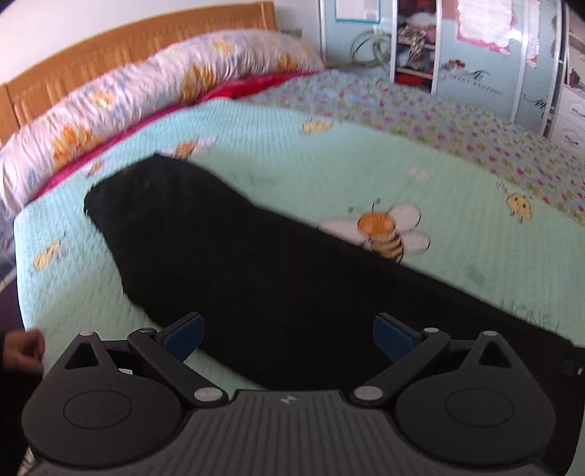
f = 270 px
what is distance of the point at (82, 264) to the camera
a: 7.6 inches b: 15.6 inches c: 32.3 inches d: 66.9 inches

b: 15.6 inches

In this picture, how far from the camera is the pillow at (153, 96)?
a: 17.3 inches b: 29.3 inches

b: 29.3 inches

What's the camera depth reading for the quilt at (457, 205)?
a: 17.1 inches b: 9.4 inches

a: 17.1 inches

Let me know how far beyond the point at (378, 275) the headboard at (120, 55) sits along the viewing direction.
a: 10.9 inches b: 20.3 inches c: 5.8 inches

b: 20.3 inches

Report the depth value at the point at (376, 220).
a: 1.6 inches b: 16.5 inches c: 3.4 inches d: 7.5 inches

b: 16.5 inches

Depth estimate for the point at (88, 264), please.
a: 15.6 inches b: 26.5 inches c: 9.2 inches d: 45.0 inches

a: 15.6 inches

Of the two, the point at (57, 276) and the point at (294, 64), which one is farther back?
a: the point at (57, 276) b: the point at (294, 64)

b: the point at (294, 64)

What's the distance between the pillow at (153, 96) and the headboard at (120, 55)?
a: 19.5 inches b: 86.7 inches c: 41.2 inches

a: 19.5 inches

